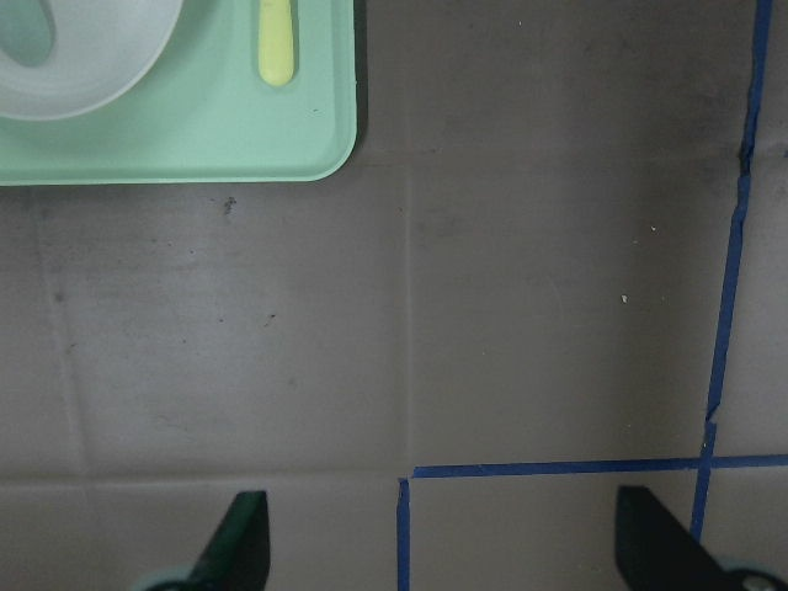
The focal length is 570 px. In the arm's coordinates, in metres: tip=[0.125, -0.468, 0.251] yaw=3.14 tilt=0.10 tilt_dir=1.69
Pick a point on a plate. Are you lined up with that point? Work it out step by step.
Plate: pixel (111, 42)
Spot straight below the gripper: (409, 309)
Offset right in the picture: about -0.185 m
Offset up in the picture: about 0.181 m
Picture right, in the arm's axes = (cos(yaw), sin(yaw)) = (cos(3.14), sin(3.14)) = (-1.000, 0.002)
Picture up, in the arm's axes = (-sin(yaw), cos(yaw)) = (-0.002, -1.000)
Move = offset right * picture right + offset up * picture up = -0.185 * (-1.000, 0.002) + 0.181 * (-0.002, -1.000) = (0.185, -0.181) m
Goal = tip + move = (0.125, -0.468) + (0.185, -0.181) = (0.310, -0.649) m
Distance to move = sqrt(0.185^2 + (-0.181)^2) = 0.259 m
Lined up (within 0.02 m)? 0.259 >= 0.02, so no
